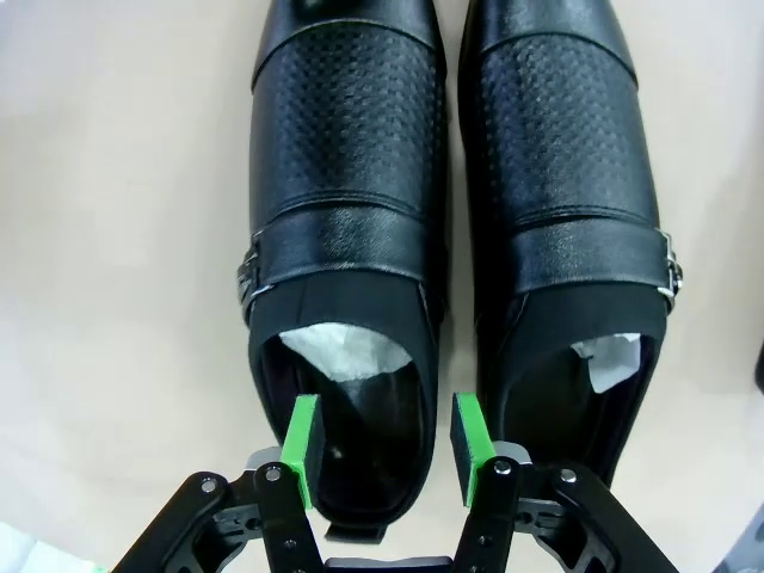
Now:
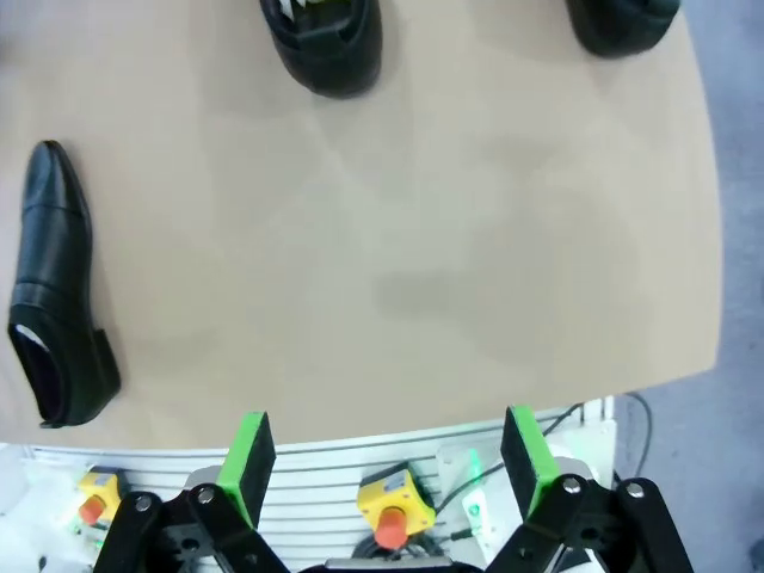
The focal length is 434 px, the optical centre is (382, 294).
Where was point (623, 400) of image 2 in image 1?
hidden
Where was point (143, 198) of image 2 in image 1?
[222, 454]
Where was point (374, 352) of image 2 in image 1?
out of view
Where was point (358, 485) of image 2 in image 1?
out of view
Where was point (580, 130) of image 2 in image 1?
[708, 456]
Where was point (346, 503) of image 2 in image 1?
out of view
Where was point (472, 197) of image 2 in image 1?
hidden
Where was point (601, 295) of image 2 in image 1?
hidden
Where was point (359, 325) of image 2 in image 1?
out of view
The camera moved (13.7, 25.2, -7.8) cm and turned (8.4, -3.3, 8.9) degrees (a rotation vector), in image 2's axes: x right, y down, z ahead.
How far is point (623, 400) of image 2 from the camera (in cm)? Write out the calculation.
In image 1: hidden, so can't triangulate
Depth ~ 127.1 cm
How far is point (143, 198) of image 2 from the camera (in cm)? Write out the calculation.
In image 1: (222, 454)
Lens distortion: too large to triangulate
Depth ~ 34.0 cm
